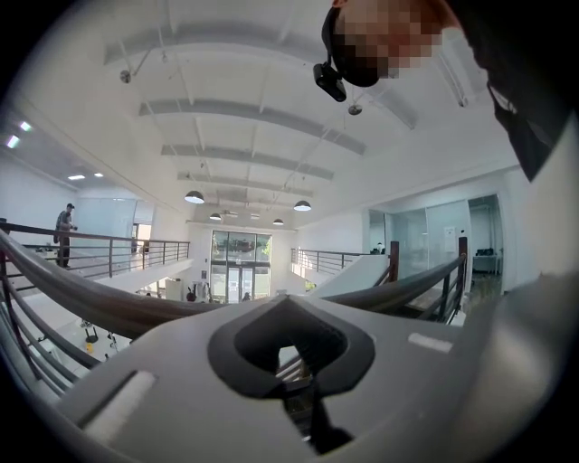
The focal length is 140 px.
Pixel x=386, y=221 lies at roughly 325.4 centimeters from the camera.
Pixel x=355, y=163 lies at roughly 272.4 centimeters from the camera.
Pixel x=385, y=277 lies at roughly 188.8 centimeters from the camera.
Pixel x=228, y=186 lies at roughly 415.0 centimeters from the camera.
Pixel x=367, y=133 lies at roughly 200.9 centimeters from the camera.
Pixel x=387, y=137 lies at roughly 188.3 centimeters from the camera.
